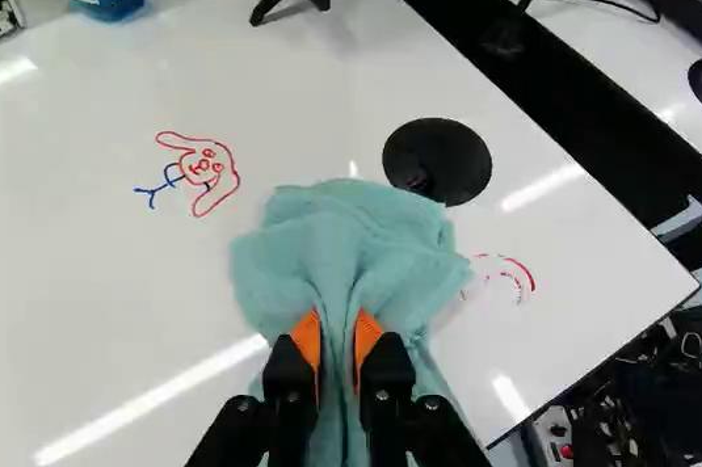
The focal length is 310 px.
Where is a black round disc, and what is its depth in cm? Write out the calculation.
Location: (437, 160)
Opposite edges: (387, 139), (489, 178)
Span in pixels = √((489 - 387)² + (178 - 139)²) = 109 px
True span ≈ 8.9 cm
Distance from the camera = focal length · true span / span in pixels = 310 · 8.9 / 109 = 25.3 cm
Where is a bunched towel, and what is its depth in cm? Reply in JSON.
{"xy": [348, 239], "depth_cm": 19.9}
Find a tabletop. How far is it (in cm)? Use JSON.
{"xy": [72, 312], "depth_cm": 22.5}
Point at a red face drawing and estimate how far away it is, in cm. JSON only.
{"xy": [202, 169], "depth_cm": 26.5}
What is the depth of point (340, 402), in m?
0.157
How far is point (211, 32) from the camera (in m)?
0.326
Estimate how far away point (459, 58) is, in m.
0.300
